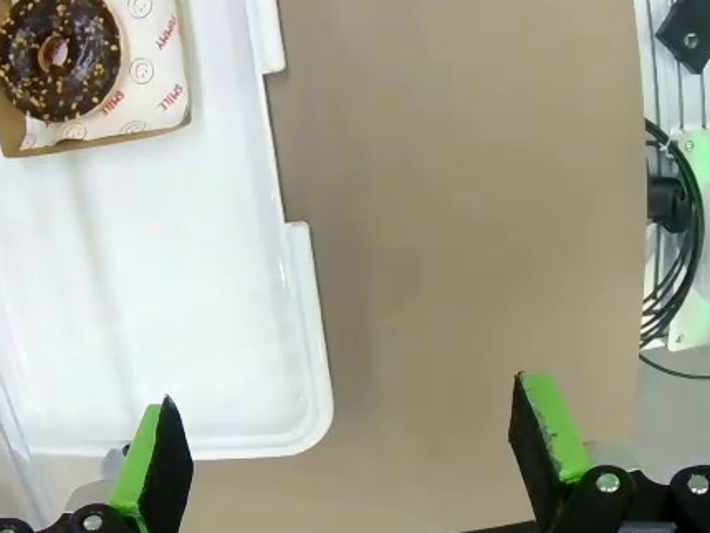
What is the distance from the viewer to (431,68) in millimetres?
381

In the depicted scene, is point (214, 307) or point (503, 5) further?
point (214, 307)

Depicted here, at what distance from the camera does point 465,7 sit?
368mm

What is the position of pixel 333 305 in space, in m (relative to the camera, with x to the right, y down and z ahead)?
(-0.015, 0.028, 0.431)

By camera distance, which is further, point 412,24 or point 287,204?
point 287,204

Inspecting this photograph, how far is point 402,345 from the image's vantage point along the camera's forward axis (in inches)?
17.43

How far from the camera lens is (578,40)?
375mm

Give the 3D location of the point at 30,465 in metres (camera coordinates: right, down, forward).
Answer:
(-0.289, 0.187, 0.470)

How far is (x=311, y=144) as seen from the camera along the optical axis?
395 mm

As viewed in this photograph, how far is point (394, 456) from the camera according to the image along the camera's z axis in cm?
47.5

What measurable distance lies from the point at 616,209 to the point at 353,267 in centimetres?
19.9

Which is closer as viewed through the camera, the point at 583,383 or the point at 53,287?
the point at 53,287

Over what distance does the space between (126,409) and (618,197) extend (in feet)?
1.346

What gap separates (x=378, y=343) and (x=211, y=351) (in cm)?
12.4

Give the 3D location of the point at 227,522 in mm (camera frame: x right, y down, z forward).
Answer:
(-109, 231, 499)

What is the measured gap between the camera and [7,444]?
1.488ft

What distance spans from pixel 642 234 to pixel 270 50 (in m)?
0.300

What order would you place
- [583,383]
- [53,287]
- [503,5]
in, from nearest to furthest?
[503,5] < [53,287] < [583,383]

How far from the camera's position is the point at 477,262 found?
0.424 m

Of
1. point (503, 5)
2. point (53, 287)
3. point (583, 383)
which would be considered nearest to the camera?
point (503, 5)

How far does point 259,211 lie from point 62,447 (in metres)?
0.266

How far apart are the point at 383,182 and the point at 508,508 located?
1.034ft

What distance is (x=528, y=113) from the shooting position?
1.284ft
